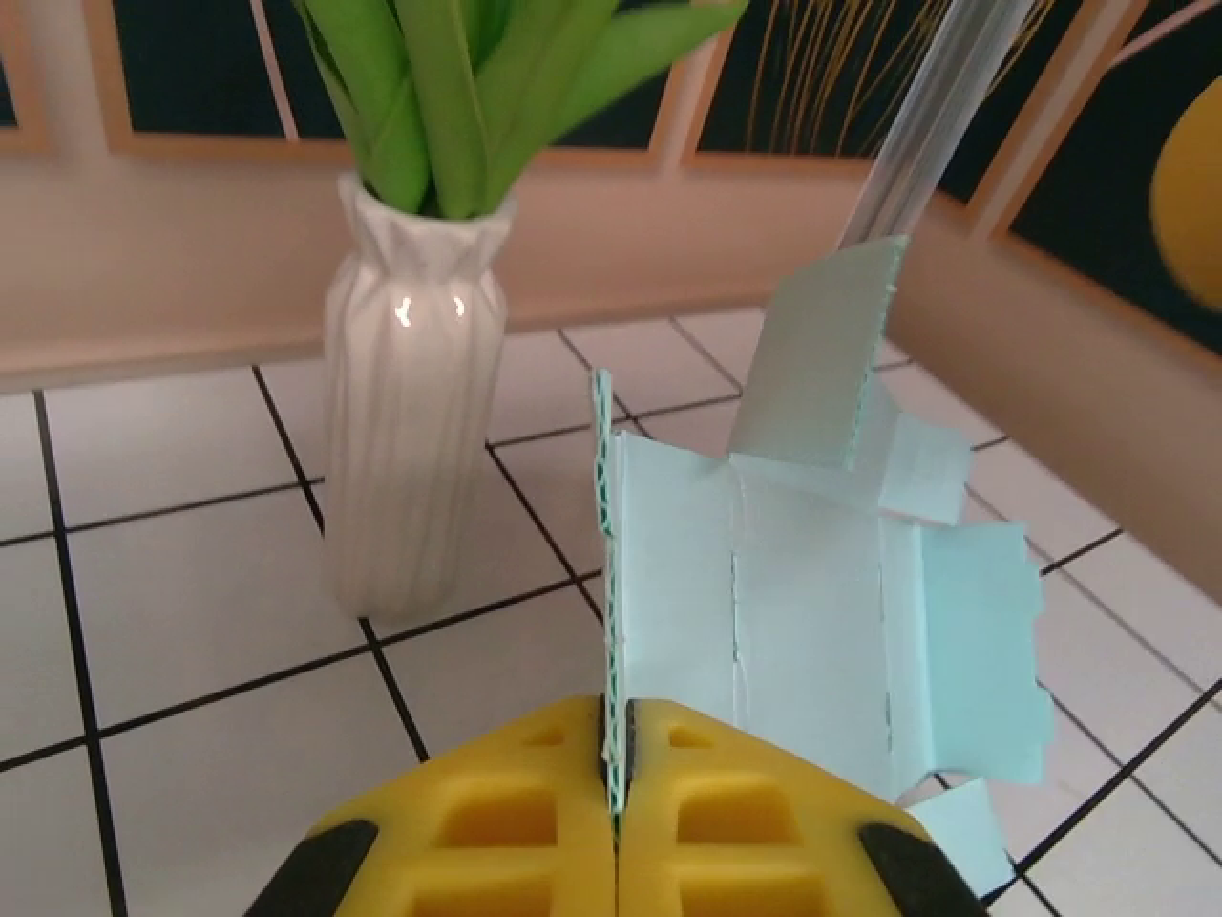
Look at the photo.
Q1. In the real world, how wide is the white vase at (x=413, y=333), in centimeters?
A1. 5.2 centimeters

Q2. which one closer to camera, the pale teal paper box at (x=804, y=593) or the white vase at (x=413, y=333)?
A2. the pale teal paper box

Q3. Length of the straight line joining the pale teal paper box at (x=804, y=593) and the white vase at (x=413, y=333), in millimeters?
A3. 139 millimeters

